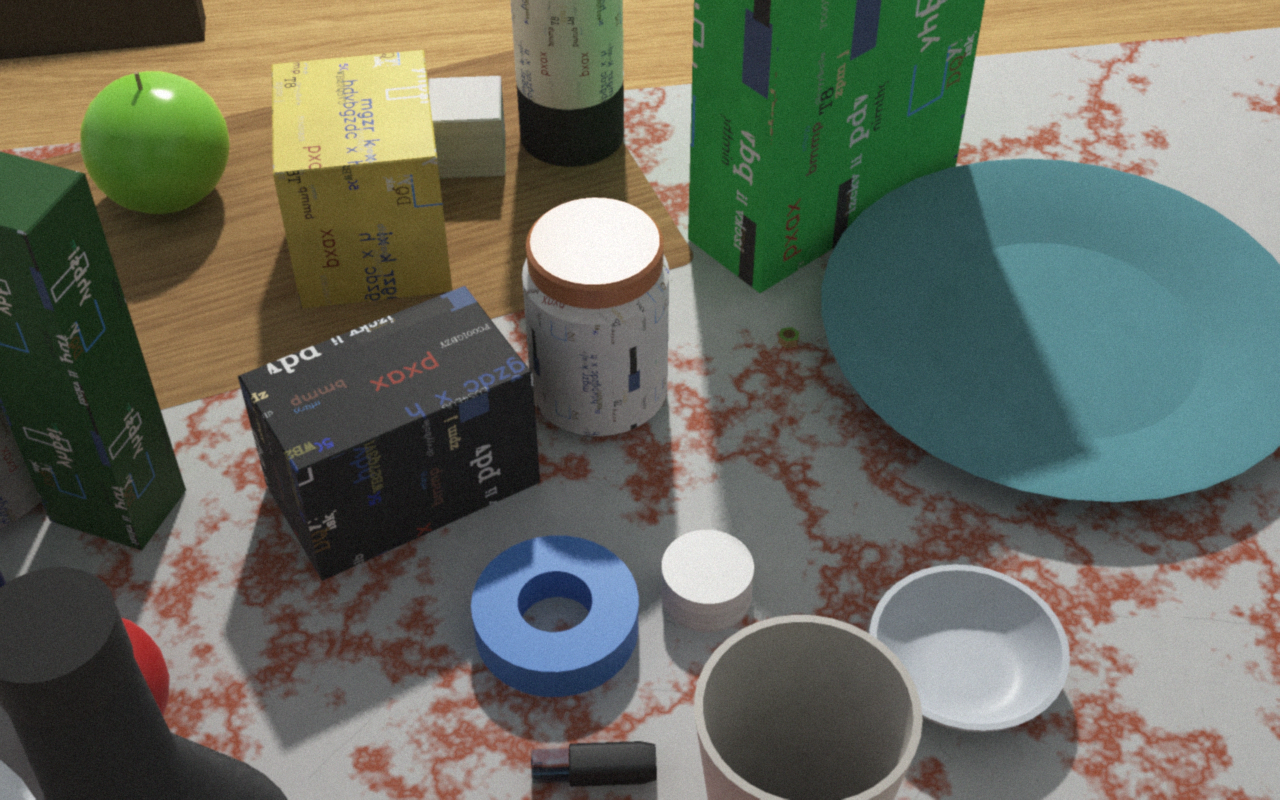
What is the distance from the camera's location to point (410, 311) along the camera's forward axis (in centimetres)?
73.8

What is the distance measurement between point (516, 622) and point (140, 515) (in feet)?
0.590

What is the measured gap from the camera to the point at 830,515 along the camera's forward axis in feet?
2.476

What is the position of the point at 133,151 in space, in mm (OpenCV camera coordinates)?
(-261, -128, 848)

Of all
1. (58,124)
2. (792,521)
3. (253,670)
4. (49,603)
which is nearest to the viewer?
(49,603)

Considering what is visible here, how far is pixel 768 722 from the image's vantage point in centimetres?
61.7

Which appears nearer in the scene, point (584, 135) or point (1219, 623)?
point (1219, 623)

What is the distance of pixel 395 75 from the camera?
0.835 meters

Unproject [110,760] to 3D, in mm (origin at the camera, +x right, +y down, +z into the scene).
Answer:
(-118, 80, 367)

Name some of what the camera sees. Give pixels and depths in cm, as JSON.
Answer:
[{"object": "plug", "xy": [596, 764], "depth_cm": 65.4}, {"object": "bowl", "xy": [974, 646], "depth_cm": 70.0}]

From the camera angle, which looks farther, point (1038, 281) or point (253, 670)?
point (1038, 281)

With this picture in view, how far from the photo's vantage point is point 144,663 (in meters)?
0.647

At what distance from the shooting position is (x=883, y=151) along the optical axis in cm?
85.5

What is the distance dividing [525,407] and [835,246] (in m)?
0.233

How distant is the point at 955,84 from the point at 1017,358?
0.155 metres

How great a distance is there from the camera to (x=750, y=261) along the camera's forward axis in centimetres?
84.6

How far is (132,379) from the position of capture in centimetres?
69.6

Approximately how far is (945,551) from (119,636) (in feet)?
1.512
